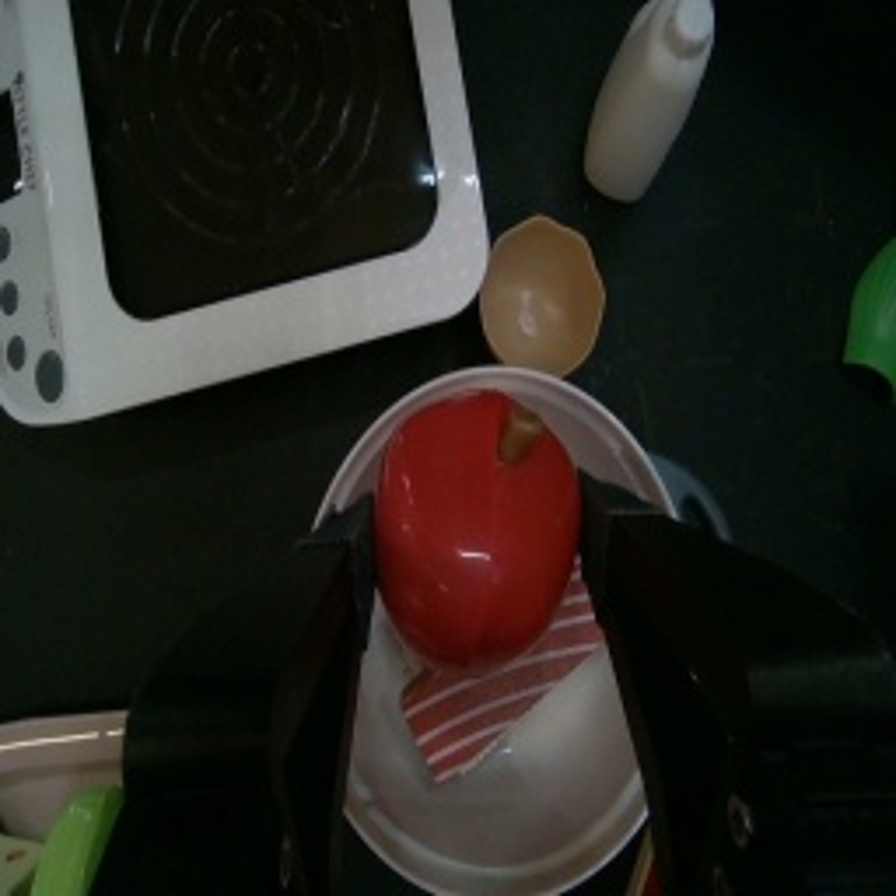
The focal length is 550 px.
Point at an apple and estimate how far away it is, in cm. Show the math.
Position in the image: (477, 502)
Endpoints: (376, 530), (575, 530)
Span in the image = 575 - 376 = 199 px
Actual span ≈ 4.5 cm
Distance = focal length · actual span / span in the image = 550 · 4.5 / 199 = 12.4 cm
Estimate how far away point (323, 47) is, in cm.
19.9
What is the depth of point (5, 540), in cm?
20.1
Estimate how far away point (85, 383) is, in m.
0.187
